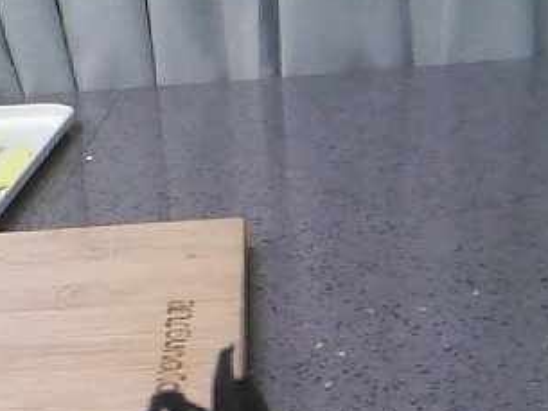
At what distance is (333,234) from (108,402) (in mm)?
189

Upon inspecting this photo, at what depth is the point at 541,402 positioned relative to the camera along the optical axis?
0.297 meters

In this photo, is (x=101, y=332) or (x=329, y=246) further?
(x=329, y=246)

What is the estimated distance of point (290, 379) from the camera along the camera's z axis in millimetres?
315

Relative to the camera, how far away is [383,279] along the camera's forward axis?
38.9 centimetres

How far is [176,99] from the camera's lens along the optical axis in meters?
0.723

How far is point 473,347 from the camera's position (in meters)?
0.332

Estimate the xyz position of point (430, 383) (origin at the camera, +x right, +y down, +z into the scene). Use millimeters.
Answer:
(53, 61, 310)

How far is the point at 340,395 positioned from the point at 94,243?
148 millimetres

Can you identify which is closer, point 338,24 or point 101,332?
point 101,332

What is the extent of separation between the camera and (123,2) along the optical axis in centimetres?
74.7

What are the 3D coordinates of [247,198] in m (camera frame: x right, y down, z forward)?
(-0.015, -0.004, 0.493)

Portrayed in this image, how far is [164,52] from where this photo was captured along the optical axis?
76.6 centimetres

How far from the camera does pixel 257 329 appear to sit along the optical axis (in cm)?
35.0

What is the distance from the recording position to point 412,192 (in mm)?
488

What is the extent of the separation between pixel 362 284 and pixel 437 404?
0.093 m

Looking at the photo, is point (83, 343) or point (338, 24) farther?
point (338, 24)

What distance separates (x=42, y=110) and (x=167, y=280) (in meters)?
0.349

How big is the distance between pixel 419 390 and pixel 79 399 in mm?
115

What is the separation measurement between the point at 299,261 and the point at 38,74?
44.3 centimetres

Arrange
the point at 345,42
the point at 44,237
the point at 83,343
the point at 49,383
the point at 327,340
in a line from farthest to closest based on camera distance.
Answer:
the point at 345,42, the point at 44,237, the point at 327,340, the point at 83,343, the point at 49,383

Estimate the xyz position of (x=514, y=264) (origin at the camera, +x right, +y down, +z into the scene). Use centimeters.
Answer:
(10.4, 2.6, 39.7)

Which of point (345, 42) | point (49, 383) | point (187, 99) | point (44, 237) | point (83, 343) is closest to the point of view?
point (49, 383)
